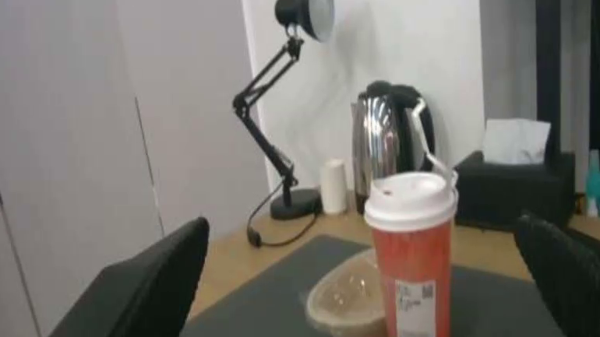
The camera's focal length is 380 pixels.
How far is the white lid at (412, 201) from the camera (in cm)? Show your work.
True size ≈ 8.4 cm
Opposite edges: (366, 201), (455, 201)
Size in the image = 455 − 366 = 89 px
Distance from the camera = focal length × true size ÷ size in the image = 380 × 8.4 ÷ 89 = 35.9 cm
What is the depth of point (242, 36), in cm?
140.7
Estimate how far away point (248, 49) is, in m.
1.425
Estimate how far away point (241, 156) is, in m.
1.453
